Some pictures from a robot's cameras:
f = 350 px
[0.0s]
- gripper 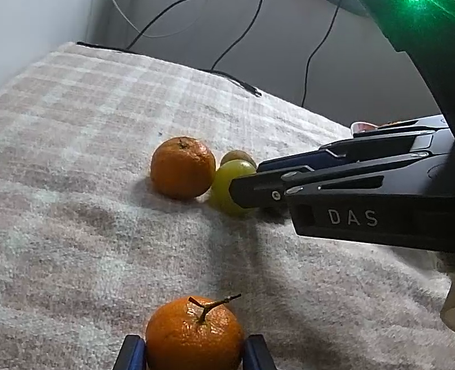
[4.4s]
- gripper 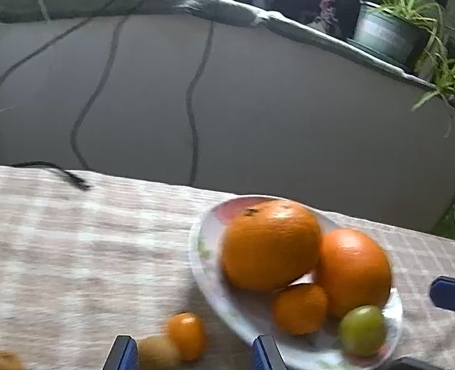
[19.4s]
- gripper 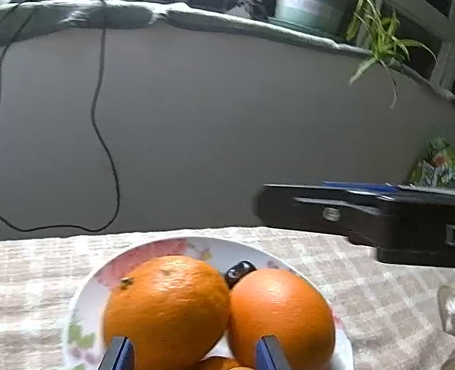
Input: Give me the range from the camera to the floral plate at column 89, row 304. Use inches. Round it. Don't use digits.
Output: Seven inches
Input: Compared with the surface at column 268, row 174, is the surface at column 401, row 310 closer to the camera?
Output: Yes
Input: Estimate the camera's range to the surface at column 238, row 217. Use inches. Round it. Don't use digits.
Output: Twenty-eight inches
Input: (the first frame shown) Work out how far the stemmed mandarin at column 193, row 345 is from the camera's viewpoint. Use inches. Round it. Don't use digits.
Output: Four inches
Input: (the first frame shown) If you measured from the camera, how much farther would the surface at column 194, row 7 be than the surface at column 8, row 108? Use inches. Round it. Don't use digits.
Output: Fourteen inches
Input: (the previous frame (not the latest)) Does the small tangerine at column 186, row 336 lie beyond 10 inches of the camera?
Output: No
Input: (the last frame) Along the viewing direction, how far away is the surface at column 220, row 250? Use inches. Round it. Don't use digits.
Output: Ten inches
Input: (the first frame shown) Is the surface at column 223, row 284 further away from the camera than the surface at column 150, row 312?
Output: Yes
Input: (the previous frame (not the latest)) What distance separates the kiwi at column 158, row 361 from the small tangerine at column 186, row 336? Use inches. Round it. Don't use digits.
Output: One inch
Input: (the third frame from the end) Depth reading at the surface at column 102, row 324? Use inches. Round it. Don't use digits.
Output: Five inches
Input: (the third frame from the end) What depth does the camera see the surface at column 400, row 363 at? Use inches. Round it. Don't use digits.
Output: Six inches
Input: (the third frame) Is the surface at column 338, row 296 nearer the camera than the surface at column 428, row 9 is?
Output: Yes
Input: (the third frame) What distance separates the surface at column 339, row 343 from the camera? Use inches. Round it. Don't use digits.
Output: Eight inches
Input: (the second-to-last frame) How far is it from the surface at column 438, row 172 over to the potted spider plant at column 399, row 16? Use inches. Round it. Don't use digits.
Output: Sixteen inches
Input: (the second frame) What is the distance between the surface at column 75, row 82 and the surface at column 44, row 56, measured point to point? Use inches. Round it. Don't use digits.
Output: Three inches
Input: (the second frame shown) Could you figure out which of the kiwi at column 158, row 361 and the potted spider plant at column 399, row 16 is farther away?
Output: The potted spider plant
